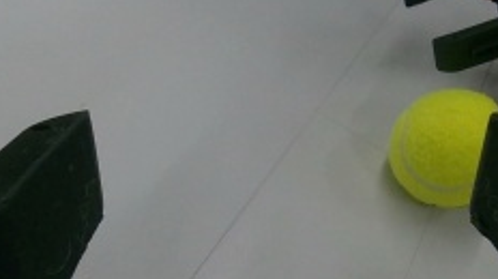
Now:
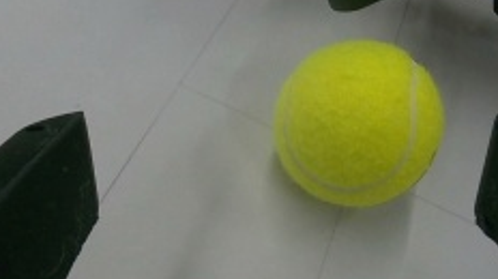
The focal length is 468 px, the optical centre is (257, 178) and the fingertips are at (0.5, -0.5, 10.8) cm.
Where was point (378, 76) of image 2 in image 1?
[474, 112]
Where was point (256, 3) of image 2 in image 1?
[371, 61]
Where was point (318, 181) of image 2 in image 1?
[423, 182]
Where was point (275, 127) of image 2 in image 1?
[389, 145]
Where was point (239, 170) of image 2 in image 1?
[358, 175]
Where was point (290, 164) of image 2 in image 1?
[402, 170]
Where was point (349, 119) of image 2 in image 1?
[451, 138]
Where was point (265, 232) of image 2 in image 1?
[376, 220]
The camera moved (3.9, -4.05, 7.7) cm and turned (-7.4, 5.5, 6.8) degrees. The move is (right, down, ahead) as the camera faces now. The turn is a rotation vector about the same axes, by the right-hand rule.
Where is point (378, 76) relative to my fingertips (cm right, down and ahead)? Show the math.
In image 1: (474, 112)
Lens distortion: small
Without the rotation = (474, 112) rotated by (7.4, -5.5, -6.8) degrees = (415, 30)
Parallax in y = 30 - 76 = -46 px
Pixels from centre = 30 - 178 = -148 px
Depth = (focal length * move down - pixels from centre * move ahead) / parallax = (468 * (-4.05) - (-148) * 7.7) / (-46) = (-1895.4 - (-1139.6)) / (-46) = -755.8 / (-46) = 16.4 cm
Right of the camera = (x - centre x) * depth / focal length = (378 - 257) * 16.4 / 468 = 4.2 cm
Down from the camera = (y - centre y) * depth / focal length = (76 - 178) * 16.4 / 468 = -3.6 cm
Offset = (right, down, depth) - fingertips = (4.2, -3.6, 16.4) - (0.5, -0.5, 10.8) = (3.7, -3.1, 5.6) cm
Between the fingers? no
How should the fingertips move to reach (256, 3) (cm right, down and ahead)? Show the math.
In image 1: (371, 61)
Lens distortion: small
Without the rotation = (371, 61) rotated by (7.4, -5.5, -6.8) degrees = (310, -14)
Parallax in x = 310 - 256 = 54 px
Pixels from centre = 310 - 257 = 53 px
Depth = (focal length * move right - pixels from centre * move ahead) / parallax = (468 * 3.9 - 53 * 7.7) / 54 = (1825.2 - 408.1) / 54 = 1417.1 / 54 = 26.2 cm
Right of the camera = (x - centre x) * depth / focal length = (256 - 257) * 26.2 / 468 = -0.1 cm
Down from the camera = (y - centre y) * depth / focal length = (3 - 178) * 26.2 / 468 = -9.8 cm
Offset = (right, down, depth) - fingertips = (-0.1, -9.8, 26.2) - (0.5, -0.5, 10.8) = (-0.6, -9.3, 15.4) cm
Between the fingers? no
